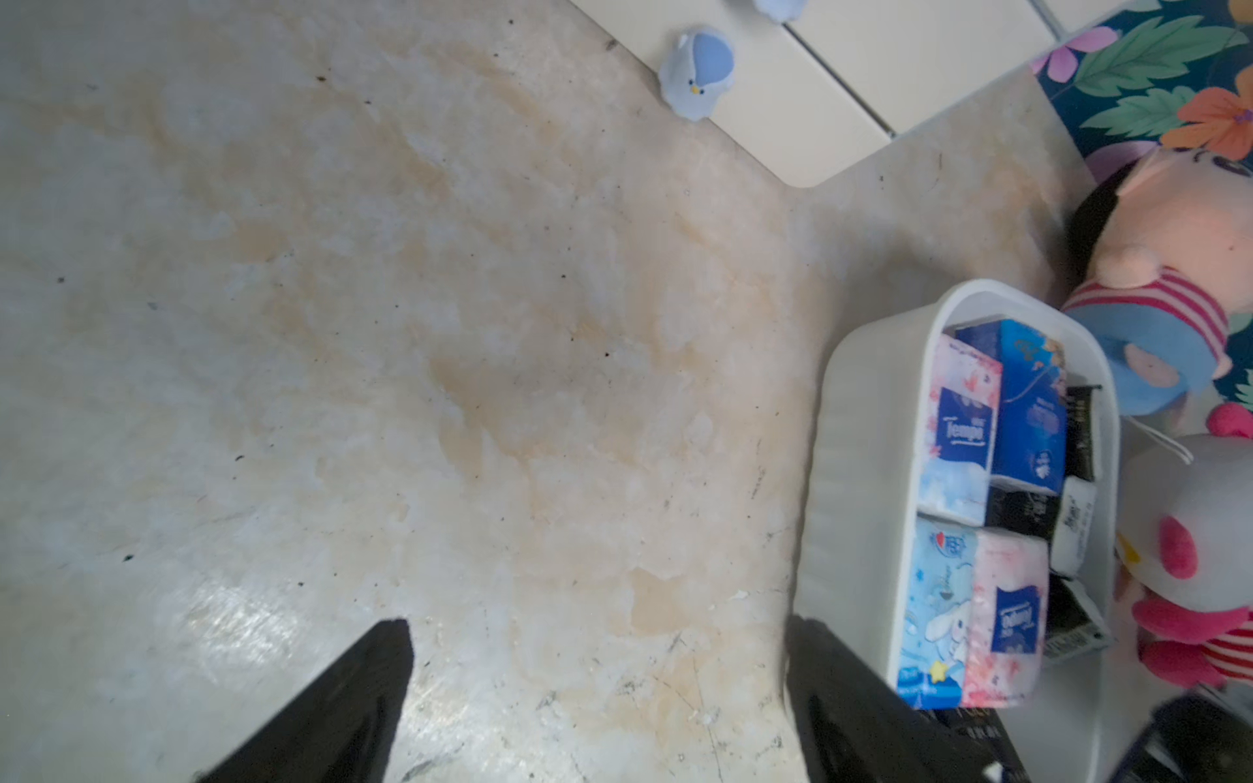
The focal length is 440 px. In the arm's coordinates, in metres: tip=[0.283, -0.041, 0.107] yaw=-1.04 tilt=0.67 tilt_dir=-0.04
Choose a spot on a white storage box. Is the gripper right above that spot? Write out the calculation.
White storage box: pixel (863, 477)
Going straight down, the gripper lands at: (520, 540)
Offset right in the image ≈ 0.141 m
Offset up in the image ≈ 0.024 m
Image right, in the arm's axes = (cos(yaw), sin(yaw)) = (cos(-1.04), sin(-1.04)) = (0.506, -0.862)
Image up, in the arm's axes = (-sin(yaw), cos(yaw)) = (0.862, 0.506)
Move = offset right × image right + offset up × image up = 0.141 × (0.506, -0.862) + 0.024 × (0.862, 0.506) = (0.092, -0.109) m
Target = tip + move = (0.283, -0.041) + (0.092, -0.109) = (0.375, -0.150) m
Distance to move = √(0.092² + (-0.109)²) = 0.143 m
Lined up (within 0.02 m)? 0.143 ≥ 0.02, so no
